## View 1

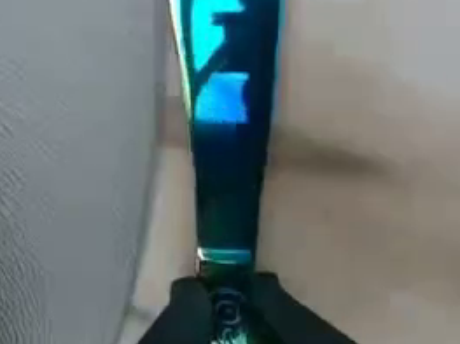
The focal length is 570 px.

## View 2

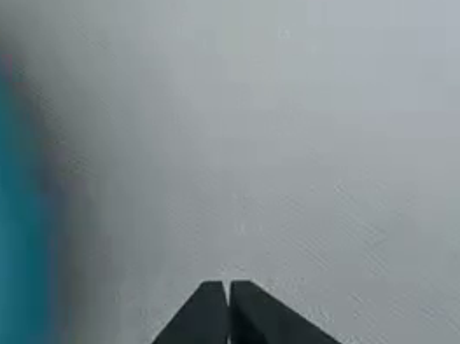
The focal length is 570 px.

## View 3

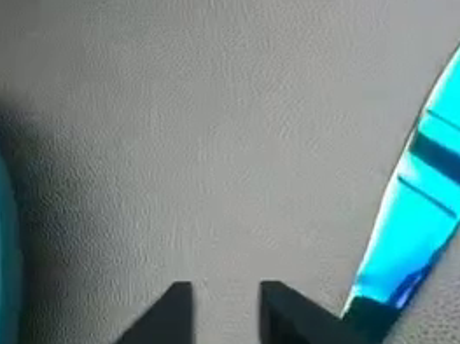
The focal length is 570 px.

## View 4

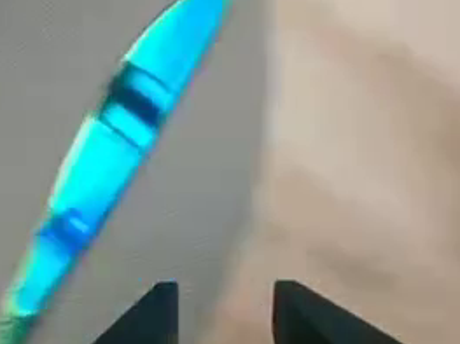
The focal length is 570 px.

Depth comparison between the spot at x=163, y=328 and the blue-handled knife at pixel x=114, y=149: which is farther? The blue-handled knife at pixel x=114, y=149.
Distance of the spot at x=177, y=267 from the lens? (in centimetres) 17.3 cm.
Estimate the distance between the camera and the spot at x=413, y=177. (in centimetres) 18.5 cm.
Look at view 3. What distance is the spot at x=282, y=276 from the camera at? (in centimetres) 16.4 cm.
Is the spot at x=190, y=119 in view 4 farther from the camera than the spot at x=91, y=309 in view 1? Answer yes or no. Yes.
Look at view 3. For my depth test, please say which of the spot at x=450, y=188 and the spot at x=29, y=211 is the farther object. The spot at x=29, y=211.
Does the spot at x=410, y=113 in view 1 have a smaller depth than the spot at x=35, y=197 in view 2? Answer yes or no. Yes.
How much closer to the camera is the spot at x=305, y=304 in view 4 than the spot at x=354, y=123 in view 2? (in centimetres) 7.0 cm.
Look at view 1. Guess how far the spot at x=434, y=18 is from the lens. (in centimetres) 8.8 cm.
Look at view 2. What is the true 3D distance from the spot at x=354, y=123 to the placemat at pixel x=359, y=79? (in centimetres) 1.2 cm.
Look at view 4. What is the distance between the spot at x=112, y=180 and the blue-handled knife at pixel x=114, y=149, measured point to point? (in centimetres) 1.0 cm.
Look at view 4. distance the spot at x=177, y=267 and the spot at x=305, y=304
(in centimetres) 8.5 cm.
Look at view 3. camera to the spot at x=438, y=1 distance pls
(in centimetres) 16.4 cm.
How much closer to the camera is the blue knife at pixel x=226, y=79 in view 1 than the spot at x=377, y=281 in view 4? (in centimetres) 8.7 cm.
